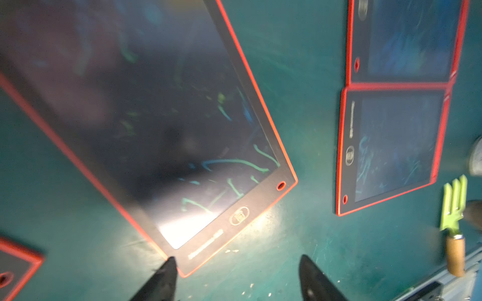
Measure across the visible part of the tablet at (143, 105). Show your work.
True span ≈ 14.8 cm
Opposite edges: (77, 167), (230, 25)
Span in the image = √((230 − 77)² + (167 − 25)²) = 209 px
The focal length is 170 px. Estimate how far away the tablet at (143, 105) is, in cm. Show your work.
Depth = focal length × true span / span in the image = 170 × 14.8 / 209 = 12.0 cm
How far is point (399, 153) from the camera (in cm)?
23.9
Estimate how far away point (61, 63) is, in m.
0.104
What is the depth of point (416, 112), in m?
0.236
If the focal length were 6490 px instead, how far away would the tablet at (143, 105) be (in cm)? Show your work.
Depth = focal length × true span / span in the image = 6490 × 14.8 / 209 = 459.6 cm
